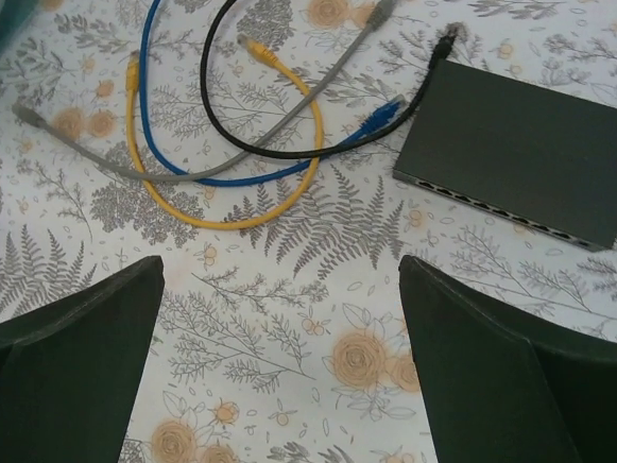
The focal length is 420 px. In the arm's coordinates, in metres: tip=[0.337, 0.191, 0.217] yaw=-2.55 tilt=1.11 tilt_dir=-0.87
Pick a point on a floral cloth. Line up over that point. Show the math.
Floral cloth: pixel (279, 362)
Where the gripper would land: (339, 290)
Error right in the picture ~ -0.050 m
Error up in the picture ~ -0.057 m
Picture right, in the arm's axes = (cos(yaw), sin(yaw)) = (cos(-2.55), sin(-2.55)) = (-0.830, -0.558)
Picture up, in the arm's axes = (-sin(yaw), cos(yaw)) = (0.558, -0.830)
Move = error right * picture right + error up * picture up = -0.050 * (-0.830, -0.558) + (-0.057) * (0.558, -0.830) = (0.010, 0.075) m
New position = tip + move = (0.337, 0.191) + (0.010, 0.075) = (0.347, 0.266) m
Distance to move = sqrt(0.010**2 + 0.075**2) = 0.076 m
Lined up before the move (within 0.02 m)? 0.076 >= 0.02, so no
